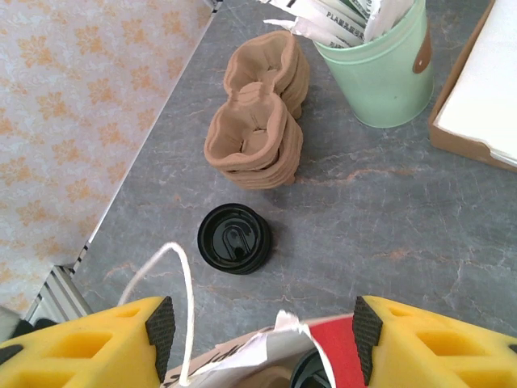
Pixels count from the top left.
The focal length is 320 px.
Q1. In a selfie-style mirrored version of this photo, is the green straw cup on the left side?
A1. yes

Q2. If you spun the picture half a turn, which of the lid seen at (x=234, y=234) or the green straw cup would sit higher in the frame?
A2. the lid

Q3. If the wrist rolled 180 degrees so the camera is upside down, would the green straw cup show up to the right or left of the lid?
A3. left

